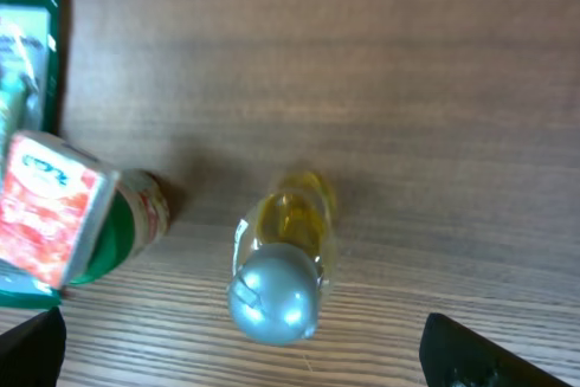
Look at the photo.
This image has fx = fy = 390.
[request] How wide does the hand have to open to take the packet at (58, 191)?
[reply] 0.056 meters
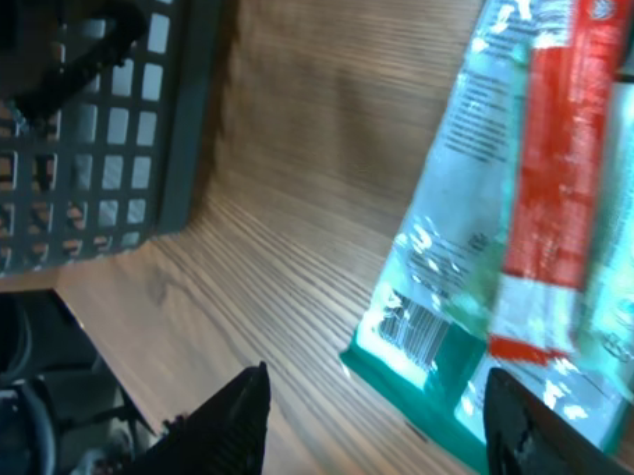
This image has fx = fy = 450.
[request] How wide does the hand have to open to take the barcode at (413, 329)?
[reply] 0.033 meters
